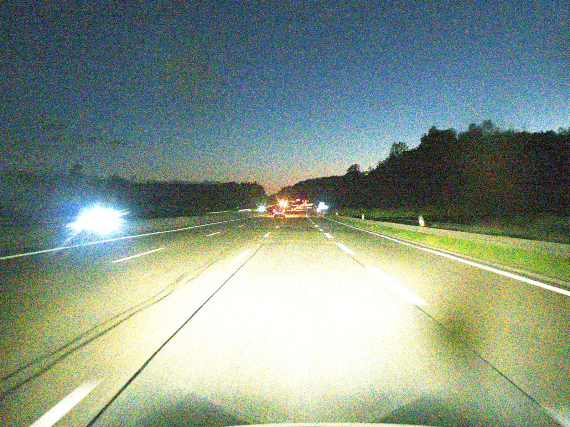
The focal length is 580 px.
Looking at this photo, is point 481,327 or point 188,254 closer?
point 481,327

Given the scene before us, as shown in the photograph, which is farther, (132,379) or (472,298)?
(472,298)

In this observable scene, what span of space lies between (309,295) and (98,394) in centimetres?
618

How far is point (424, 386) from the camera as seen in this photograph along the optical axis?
5154 mm

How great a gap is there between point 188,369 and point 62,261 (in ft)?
43.5

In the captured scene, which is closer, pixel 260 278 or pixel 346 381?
pixel 346 381

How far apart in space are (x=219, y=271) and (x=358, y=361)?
932cm

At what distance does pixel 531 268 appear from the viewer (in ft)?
49.8

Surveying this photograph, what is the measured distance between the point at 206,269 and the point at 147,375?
32.6 feet

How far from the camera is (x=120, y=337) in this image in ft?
23.9

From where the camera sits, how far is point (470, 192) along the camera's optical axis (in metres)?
77.5

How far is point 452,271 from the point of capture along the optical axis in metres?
15.5

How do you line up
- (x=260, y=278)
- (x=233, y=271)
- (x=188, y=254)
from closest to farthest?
(x=260, y=278) → (x=233, y=271) → (x=188, y=254)

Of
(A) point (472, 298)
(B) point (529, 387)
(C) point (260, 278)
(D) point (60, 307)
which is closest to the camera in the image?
(B) point (529, 387)

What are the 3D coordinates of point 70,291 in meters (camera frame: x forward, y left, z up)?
(11.33, 4.16, -1.44)

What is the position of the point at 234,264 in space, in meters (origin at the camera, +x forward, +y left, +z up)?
(16.91, 1.46, -1.43)

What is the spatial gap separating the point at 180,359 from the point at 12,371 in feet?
5.24

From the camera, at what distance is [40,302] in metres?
9.81

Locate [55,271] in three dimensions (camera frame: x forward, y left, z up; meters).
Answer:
(14.94, 5.86, -1.41)

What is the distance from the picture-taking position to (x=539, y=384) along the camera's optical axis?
528 centimetres

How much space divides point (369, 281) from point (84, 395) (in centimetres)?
874

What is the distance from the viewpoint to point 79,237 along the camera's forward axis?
2908 cm

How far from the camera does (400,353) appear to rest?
6.40 m
